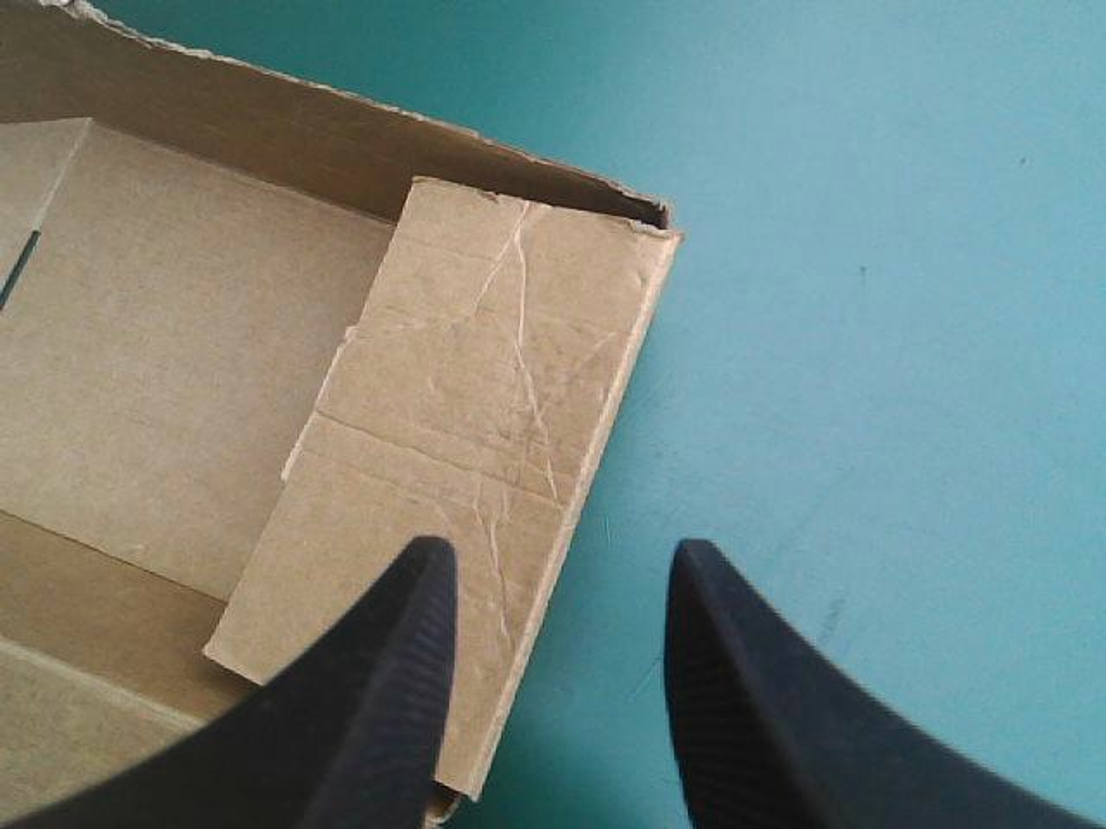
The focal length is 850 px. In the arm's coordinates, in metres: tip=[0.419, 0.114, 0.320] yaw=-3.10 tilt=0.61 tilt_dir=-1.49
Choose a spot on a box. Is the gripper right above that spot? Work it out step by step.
Box: pixel (320, 327)
Spot straight below the gripper: (564, 590)
Offset right in the picture: about -0.109 m
Offset up in the picture: about 0.111 m
Picture right, in the arm's axes = (cos(yaw), sin(yaw)) = (cos(-3.10), sin(-3.10)) = (-0.999, -0.042)
Picture up, in the arm's axes = (-sin(yaw), cos(yaw)) = (0.042, -0.999)
Move = offset right * picture right + offset up * picture up = -0.109 * (-0.999, -0.042) + 0.111 * (0.042, -0.999) = (0.114, -0.106) m
Goal = tip + move = (0.419, 0.114) + (0.114, -0.106) = (0.533, 0.008) m
Distance to move = sqrt(0.114^2 + (-0.106)^2) = 0.156 m
Lined up (within 0.02 m)? 0.156 >= 0.02, so no
